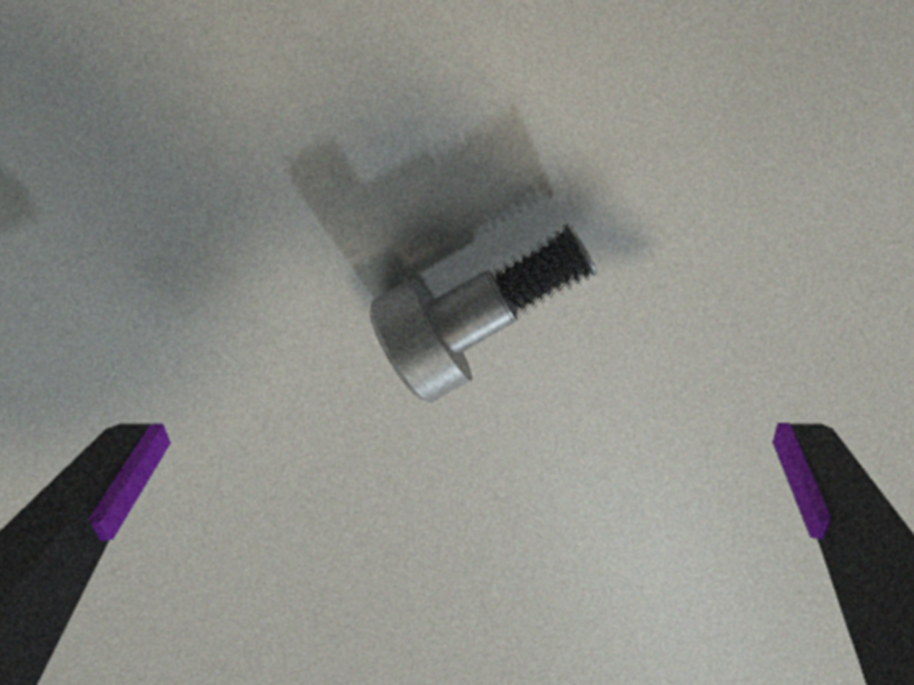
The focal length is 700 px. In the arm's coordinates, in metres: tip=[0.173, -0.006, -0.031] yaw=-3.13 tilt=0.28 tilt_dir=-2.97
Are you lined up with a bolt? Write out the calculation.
Bolt: pixel (469, 313)
Spot straight below the gripper: (455, 379)
Gap right in the image ≈ 0.003 m
Gap up in the image ≈ 0.010 m
Image right, in the arm's axes = (cos(yaw), sin(yaw)) = (cos(-3.13), sin(-3.13)) = (-1.000, -0.012)
Image up, in the arm's axes = (-sin(yaw), cos(yaw)) = (0.012, -1.000)
Move = gap right * image right + gap up * image up = 0.003 * (-1.000, -0.012) + 0.010 * (0.012, -1.000) = (-0.003, -0.010) m
Goal = tip + move = (0.173, -0.006) + (-0.003, -0.010) = (0.170, -0.016) m
Distance to move = sqrt((-0.003)^2 + (-0.010)^2) = 0.010 m
Lined up (within 0.02 m)? 0.010 < 0.02, so yes
